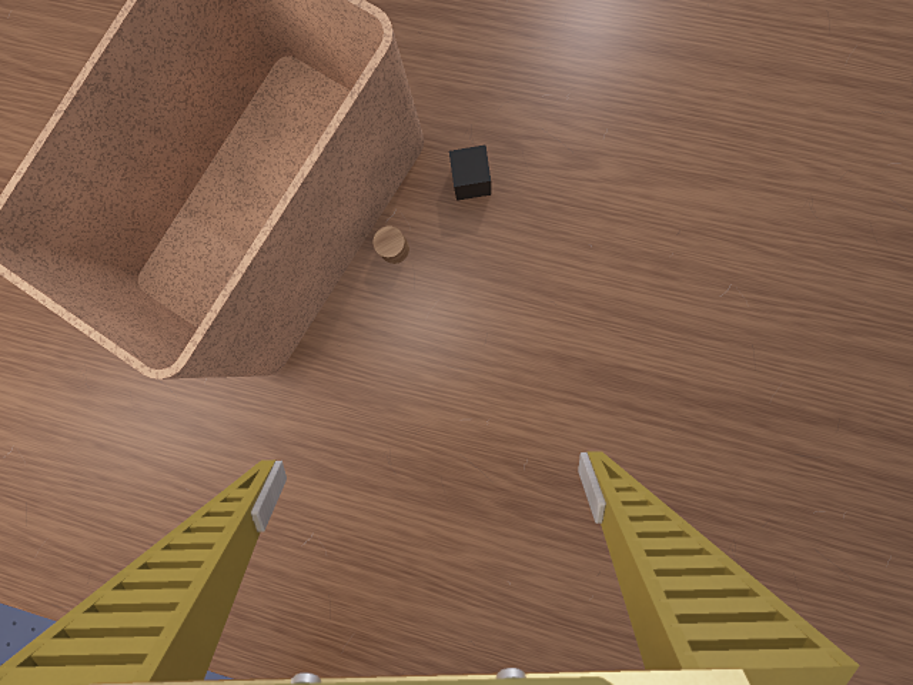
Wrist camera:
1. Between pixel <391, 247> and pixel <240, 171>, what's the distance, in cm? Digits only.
16.2
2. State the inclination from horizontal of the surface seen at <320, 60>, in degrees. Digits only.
90
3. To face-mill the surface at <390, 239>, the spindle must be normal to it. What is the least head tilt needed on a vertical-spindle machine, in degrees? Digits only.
0
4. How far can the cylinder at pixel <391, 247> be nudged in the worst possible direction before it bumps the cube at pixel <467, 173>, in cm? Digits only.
5.6
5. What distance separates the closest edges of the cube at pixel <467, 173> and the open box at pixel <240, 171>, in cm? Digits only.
3.1
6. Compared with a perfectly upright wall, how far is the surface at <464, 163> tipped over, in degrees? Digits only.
90
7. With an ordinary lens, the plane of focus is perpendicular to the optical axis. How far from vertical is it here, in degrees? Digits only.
85
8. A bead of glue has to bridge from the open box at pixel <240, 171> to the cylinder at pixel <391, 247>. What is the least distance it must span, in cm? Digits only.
1.4
